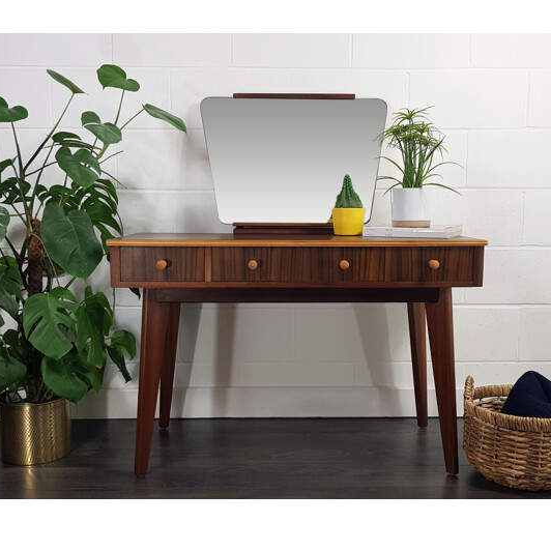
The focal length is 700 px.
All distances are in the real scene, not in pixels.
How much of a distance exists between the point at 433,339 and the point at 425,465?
43cm

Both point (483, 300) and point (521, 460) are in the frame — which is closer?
point (521, 460)

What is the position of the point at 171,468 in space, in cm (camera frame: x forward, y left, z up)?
(227, 33, -62)

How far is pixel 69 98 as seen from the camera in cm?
264

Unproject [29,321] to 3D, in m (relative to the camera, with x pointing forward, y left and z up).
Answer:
(2.08, 0.72, -0.14)

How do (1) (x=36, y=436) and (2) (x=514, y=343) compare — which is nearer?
(1) (x=36, y=436)

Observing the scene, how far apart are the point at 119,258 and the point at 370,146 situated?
1.05 metres

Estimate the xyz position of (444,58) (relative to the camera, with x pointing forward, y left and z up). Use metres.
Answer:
(2.68, -0.65, 0.83)

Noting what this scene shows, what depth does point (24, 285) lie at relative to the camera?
237cm

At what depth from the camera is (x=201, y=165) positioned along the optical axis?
2704mm

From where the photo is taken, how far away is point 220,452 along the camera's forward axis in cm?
241

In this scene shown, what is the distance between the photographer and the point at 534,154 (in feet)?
8.94

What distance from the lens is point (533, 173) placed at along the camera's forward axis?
2732 mm

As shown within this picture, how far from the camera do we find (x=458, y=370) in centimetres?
279

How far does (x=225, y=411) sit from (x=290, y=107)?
1207 millimetres

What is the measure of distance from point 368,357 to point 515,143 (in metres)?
1.02

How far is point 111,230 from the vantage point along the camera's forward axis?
2.77m

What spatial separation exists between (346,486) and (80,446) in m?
0.97

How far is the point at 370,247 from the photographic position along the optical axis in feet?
6.92

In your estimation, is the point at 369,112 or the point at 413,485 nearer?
the point at 413,485

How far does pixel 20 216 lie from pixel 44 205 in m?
0.26
